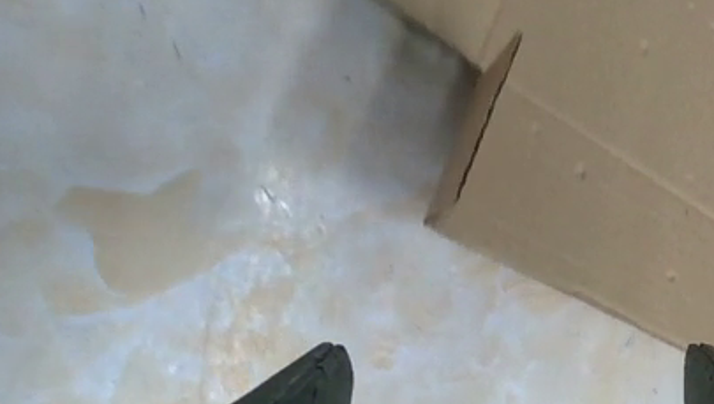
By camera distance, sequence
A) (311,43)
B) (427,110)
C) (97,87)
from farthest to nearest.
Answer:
(427,110) > (311,43) > (97,87)

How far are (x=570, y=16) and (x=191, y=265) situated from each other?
13.3 cm

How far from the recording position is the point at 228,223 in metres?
0.21

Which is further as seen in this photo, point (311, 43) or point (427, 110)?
point (427, 110)

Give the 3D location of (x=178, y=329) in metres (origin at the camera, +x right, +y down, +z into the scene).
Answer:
(-0.044, 0.033, 0.205)

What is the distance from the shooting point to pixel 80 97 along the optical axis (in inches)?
7.36

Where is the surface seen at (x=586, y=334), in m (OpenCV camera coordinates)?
(0.087, 0.050, 0.279)

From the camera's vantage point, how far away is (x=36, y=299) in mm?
188

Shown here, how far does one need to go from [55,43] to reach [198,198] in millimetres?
46

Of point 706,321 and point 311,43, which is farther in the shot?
point 706,321

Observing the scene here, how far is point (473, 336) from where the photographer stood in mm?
252

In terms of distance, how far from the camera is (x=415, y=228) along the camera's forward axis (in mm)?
235

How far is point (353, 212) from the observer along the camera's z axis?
224mm

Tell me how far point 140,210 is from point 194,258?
0.02 m

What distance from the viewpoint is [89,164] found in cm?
19.0

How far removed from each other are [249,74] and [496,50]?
0.07 metres

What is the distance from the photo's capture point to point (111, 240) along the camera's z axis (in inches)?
7.65

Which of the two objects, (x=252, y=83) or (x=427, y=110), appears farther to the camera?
(x=427, y=110)

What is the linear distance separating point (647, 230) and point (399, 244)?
8.3cm

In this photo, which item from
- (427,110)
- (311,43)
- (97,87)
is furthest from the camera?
(427,110)

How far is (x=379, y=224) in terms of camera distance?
228mm

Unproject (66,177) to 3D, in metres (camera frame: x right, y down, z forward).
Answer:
(-0.063, -0.005, 0.188)

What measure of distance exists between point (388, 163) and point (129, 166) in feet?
0.23
